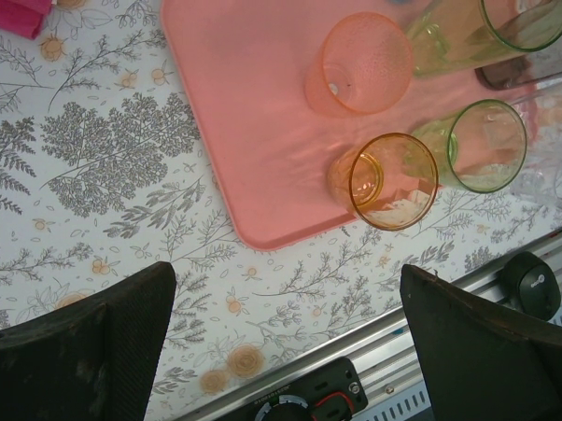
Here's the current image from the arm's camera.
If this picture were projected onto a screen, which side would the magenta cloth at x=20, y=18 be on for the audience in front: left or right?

left

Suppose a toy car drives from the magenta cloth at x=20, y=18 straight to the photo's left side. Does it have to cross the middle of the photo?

no

